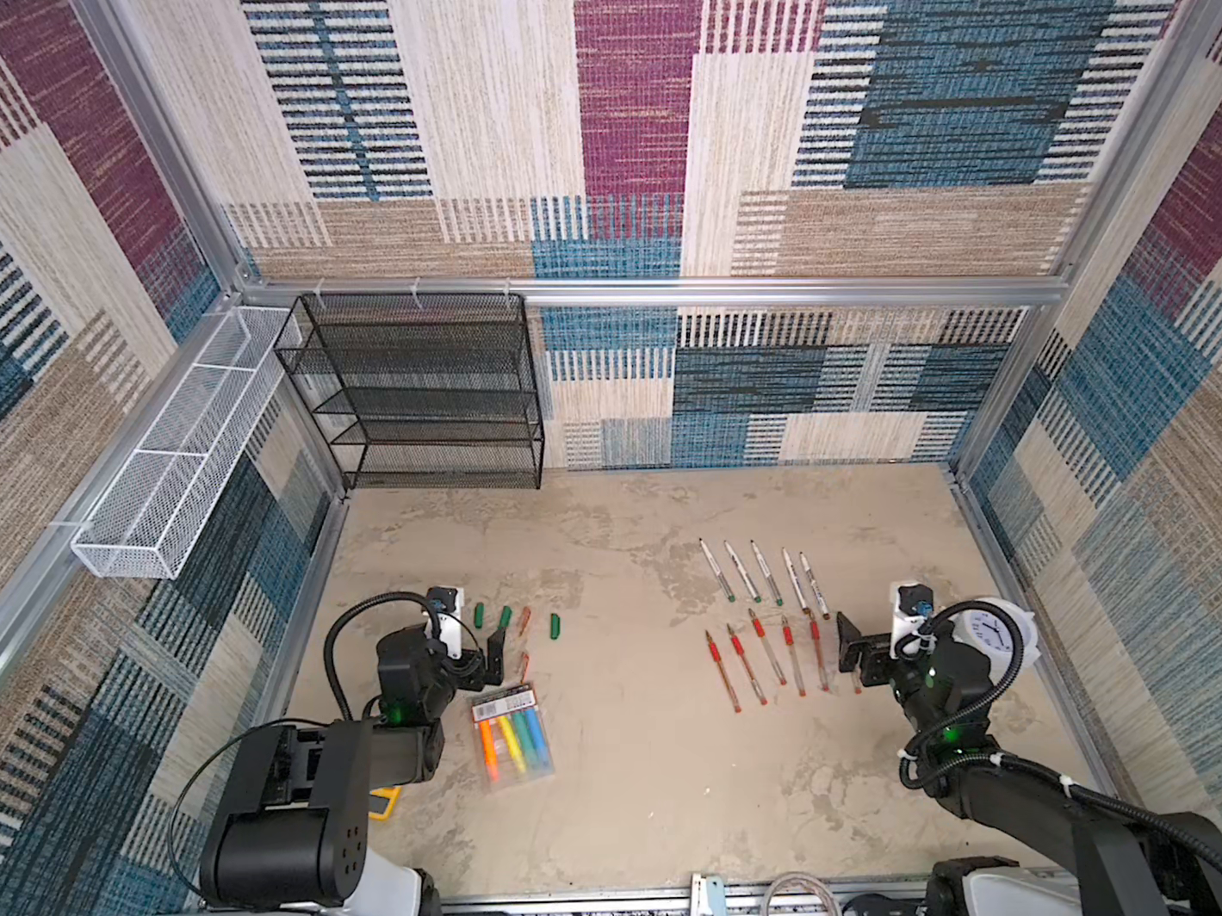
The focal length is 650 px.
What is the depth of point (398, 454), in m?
1.216
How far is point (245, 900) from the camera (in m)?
0.444
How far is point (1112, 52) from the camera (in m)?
0.755
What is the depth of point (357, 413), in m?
1.118
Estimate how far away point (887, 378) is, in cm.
111.8
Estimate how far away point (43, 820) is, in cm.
63.5
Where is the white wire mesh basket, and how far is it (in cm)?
(160, 499), 73.8 cm
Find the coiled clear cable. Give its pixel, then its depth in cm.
(803, 875), 78.5 cm
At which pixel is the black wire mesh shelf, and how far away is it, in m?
(450, 375), 1.103 m
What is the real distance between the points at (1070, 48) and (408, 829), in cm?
122.6
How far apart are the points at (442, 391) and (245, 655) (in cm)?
51.4
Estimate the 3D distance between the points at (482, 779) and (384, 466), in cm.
64.4
